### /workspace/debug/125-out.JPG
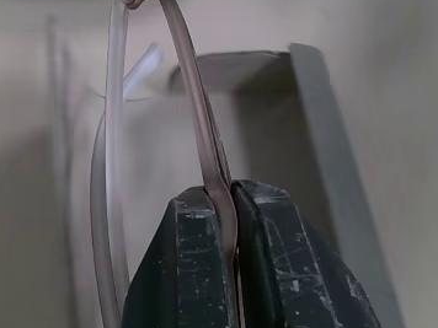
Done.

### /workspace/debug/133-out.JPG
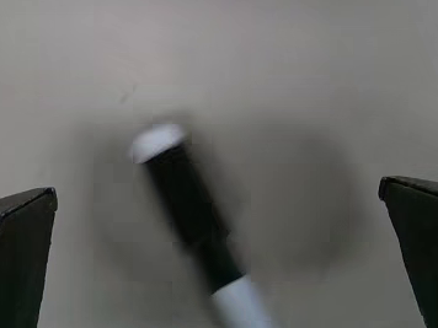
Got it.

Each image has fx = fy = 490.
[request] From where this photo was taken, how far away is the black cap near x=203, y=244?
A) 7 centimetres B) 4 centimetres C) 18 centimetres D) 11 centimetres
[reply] D
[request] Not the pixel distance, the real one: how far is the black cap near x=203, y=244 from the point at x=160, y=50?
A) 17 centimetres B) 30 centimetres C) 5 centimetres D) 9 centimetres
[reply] C
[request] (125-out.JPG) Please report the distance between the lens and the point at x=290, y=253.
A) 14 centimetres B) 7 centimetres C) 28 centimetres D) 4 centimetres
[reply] B
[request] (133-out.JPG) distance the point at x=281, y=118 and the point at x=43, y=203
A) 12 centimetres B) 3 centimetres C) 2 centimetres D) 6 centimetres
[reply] D
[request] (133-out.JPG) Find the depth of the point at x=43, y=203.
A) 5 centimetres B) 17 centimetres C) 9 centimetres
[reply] C
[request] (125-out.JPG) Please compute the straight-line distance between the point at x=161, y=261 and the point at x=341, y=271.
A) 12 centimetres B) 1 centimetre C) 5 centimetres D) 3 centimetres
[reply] D
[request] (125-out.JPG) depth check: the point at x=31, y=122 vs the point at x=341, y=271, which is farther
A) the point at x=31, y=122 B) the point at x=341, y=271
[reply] A
